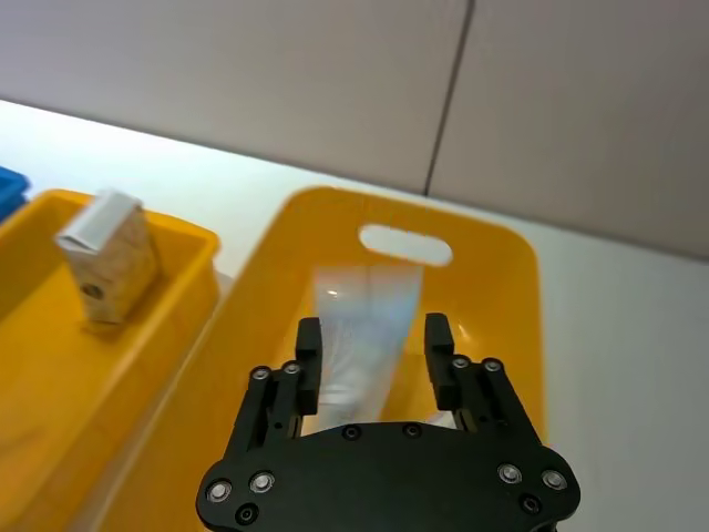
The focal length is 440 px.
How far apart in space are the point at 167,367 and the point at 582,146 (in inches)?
17.89

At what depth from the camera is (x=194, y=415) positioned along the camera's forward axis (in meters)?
0.262

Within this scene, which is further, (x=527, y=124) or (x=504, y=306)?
(x=527, y=124)

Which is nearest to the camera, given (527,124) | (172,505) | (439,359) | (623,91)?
(439,359)

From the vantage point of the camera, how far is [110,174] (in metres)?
0.521

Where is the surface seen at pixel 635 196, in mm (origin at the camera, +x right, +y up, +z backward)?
(313, 77, -484)

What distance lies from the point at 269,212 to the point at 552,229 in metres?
0.344

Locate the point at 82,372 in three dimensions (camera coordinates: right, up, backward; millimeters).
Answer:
(-227, -89, -358)

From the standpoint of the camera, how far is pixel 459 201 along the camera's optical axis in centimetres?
55.3

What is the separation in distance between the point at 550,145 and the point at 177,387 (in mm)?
426

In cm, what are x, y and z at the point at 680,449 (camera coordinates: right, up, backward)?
(27.6, -15.7, -36.7)

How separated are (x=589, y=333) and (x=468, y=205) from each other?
0.684 ft

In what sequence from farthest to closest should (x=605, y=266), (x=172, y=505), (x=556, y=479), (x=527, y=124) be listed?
(x=605, y=266) → (x=527, y=124) → (x=172, y=505) → (x=556, y=479)

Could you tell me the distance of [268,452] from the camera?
113mm

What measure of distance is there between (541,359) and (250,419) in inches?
7.88

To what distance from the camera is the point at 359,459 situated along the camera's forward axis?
10.9 centimetres

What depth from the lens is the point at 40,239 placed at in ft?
1.293

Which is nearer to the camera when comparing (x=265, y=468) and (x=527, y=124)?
(x=265, y=468)

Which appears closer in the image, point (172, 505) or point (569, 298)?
point (172, 505)

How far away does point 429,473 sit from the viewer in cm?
10.4

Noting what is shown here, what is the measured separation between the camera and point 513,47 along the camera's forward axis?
39.6 centimetres

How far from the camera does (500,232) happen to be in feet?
1.154

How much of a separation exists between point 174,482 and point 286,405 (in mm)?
165
